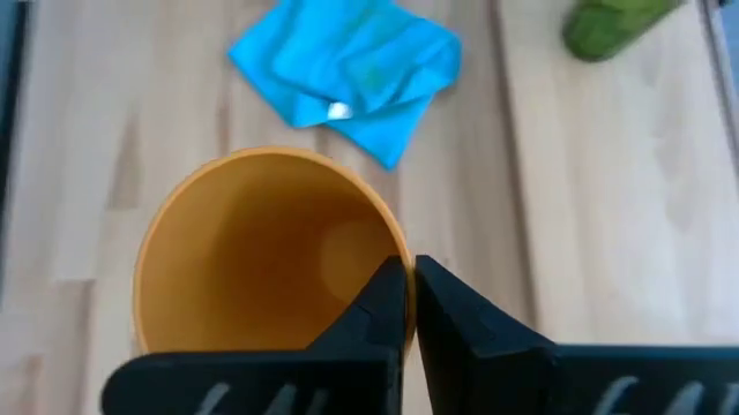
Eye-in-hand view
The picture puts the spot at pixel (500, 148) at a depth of 15.4 inches.
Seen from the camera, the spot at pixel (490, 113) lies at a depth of 15.7 inches.
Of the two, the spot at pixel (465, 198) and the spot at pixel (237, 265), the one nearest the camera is the spot at pixel (237, 265).
